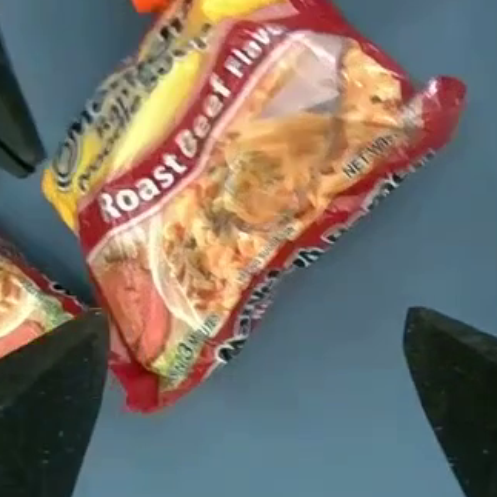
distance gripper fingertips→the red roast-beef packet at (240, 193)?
5.5 centimeters
